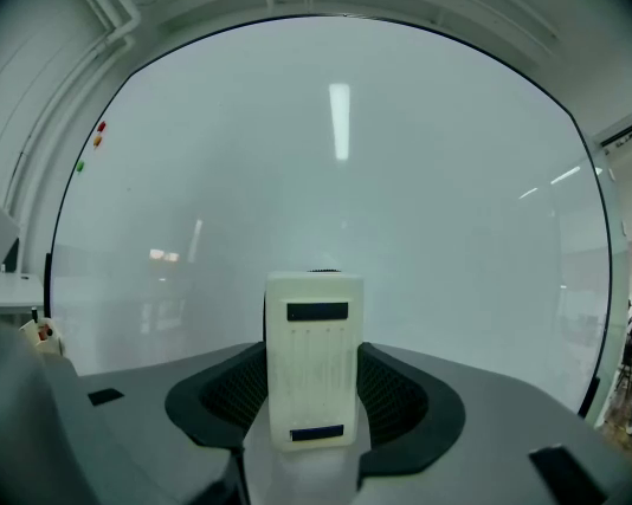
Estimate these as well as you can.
**Question:** The surface at (353, 379) is how far from the camera? Use mm. Format: JSON
**Answer:** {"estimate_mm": 83}

**Question:** Length of the straight line joining the board at (333, 166) and the eraser at (315, 360)? Use mm. Format: JSON
**Answer:** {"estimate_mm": 161}

**Question:** From where the camera is, is the board at (333, 166) the more distant one compared to the eraser at (315, 360)? Format: JSON
**Answer:** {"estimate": true}

**Question:** The surface at (340, 297) is how far from the camera? Use mm. Format: JSON
**Answer:** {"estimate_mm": 95}

**Question:** The surface at (305, 246) is how far from the camera? Use mm. Format: JSON
**Answer:** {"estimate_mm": 150}

**Question:** For this image, is the surface at (317, 347) less than 200mm away from the camera? Format: JSON
**Answer:** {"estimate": true}

**Question:** What's the depth to the surface at (459, 212)? Use mm. Format: JSON
**Answer:** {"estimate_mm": 160}

